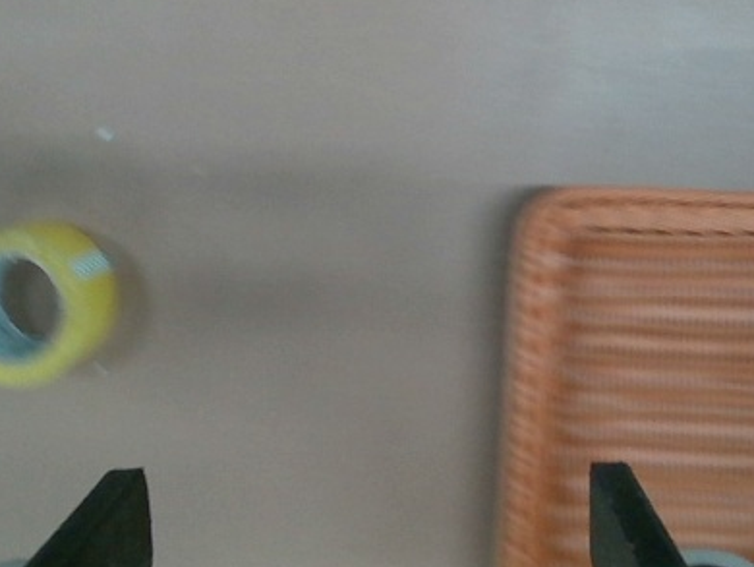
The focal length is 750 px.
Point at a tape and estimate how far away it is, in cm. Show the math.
Pixel: (10, 353)
Opposite edges: (11, 229), (41, 383)
Size in pixels = √((41 − 11)² + (383 − 229)²) = 157 px
True size ≈ 10.6 cm
Distance = focal length × true size ÷ size in pixels = 750 × 10.6 ÷ 157 = 50.6 cm
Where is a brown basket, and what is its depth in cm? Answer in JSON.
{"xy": [710, 339], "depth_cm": 52.4}
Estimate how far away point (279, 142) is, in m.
0.520
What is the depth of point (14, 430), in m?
0.556
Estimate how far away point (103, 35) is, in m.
0.515
